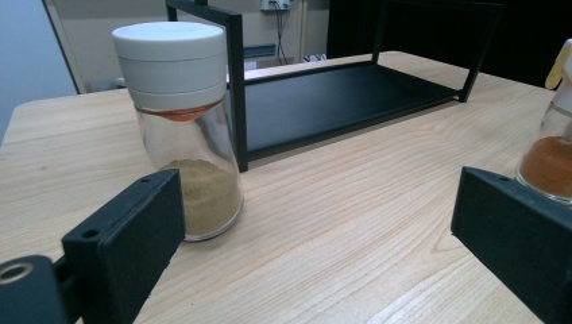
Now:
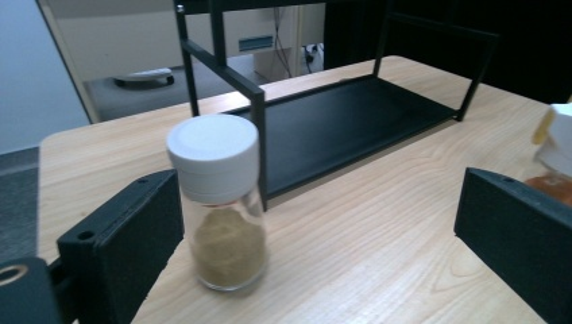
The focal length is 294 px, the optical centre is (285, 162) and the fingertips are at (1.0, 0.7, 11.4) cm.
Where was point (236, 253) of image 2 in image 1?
[204, 196]
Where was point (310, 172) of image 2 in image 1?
[298, 135]
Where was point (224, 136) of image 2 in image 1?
[183, 28]
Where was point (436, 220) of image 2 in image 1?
[437, 185]
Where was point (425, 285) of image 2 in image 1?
[425, 245]
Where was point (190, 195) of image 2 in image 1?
[138, 94]
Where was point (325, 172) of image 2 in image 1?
[315, 136]
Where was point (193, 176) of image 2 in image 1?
[140, 63]
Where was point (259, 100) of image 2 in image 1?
[235, 26]
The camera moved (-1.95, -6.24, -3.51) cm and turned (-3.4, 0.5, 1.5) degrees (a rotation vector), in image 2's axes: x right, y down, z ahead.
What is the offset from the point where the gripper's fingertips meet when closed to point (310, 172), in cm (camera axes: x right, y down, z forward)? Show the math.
Same point in image 1: (298, 135)
Lens distortion: small
Corrected for the turn = (298, 135) rotated by (3.4, -0.5, -1.5) degrees = (295, 117)
Disparity in y = 117 - 172 = -55 px
Pixels from centre = 117 - 162 = -45 px
Depth = (focal length * move down - pixels from centre * move ahead) / disparity = (294 * (-6.24) - (-45) * (-3.51)) / (-55) = (-1834.56 - 157.95) / (-55) = -1992.51 / (-55) = 36.2 cm
Right of the camera = (x - centre x) * depth / focal length = (310 - 285) * 36.2 / 294 = 3.1 cm
Down from the camera = (y - centre y) * depth / focal length = (172 - 162) * 36.2 / 294 = 1.2 cm
From the fingertips = (right, down, depth) - fingertips = (3.1, 1.2, 36.2) - (1.0, 0.7, 11.4) = (2.1, 0.5, 24.8) cm
Between the fingers? no
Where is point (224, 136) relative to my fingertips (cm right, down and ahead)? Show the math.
Same point in image 1: (183, 28)
Lens distortion: small
Corrected for the turn = (183, 28) rotated by (3.4, -0.5, -1.5) degrees = (173, 9)
Disparity in y = 9 - 136 = -127 px
Pixels from centre = 9 - 162 = -153 px
Depth = (focal length * move down - pixels from centre * move ahead) / disparity = (294 * (-6.24) - (-153) * (-3.51)) / (-127) = (-1834.56 - 537.03) / (-127) = -2371.59 / (-127) = 18.7 cm
Right of the camera = (x - centre x) * depth / focal length = (224 - 285) * 18.7 / 294 = -3.9 cm
Down from the camera = (y - centre y) * depth / focal length = (136 - 162) * 18.7 / 294 = -1.7 cm
From the fingertips = (right, down, depth) - fingertips = (-3.9, -1.7, 18.7) - (1.0, 0.7, 11.4) = (-4.9, -2.4, 7.3) cm
Between the fingers? no
